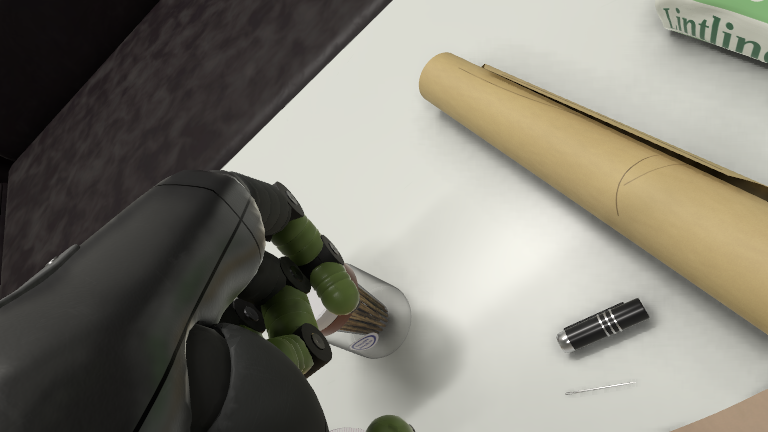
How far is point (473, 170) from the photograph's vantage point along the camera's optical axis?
1.274 feet

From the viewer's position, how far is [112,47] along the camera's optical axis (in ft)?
3.746

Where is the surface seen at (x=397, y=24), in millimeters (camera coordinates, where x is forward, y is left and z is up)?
(505, -13, 185)

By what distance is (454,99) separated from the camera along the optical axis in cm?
37.5

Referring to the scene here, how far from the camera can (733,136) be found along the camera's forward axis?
0.299 m

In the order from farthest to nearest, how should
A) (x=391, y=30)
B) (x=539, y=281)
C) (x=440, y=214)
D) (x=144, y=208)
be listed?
(x=391, y=30) → (x=440, y=214) → (x=539, y=281) → (x=144, y=208)

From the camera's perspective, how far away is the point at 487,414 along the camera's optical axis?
312 millimetres

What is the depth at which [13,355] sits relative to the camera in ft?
0.228

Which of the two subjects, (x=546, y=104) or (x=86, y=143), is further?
(x=86, y=143)

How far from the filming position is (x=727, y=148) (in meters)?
0.298

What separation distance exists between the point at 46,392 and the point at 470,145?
0.357 metres

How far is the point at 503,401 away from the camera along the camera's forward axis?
0.310 meters

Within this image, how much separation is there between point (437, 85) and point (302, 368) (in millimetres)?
282

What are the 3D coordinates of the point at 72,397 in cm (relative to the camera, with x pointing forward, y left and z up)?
(6.9, 4.1, -2.4)

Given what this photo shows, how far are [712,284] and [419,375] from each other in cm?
18.1

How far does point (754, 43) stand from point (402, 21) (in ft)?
0.974

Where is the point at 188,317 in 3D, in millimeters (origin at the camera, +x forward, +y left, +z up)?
(94, 35, -18)

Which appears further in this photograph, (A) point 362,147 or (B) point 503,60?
(A) point 362,147

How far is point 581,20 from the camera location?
38.8cm

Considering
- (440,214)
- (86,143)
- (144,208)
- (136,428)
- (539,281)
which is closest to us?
(136,428)

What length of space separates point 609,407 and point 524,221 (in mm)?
124

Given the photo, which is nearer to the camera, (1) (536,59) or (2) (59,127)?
(1) (536,59)

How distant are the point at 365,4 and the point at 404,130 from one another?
12.32 inches
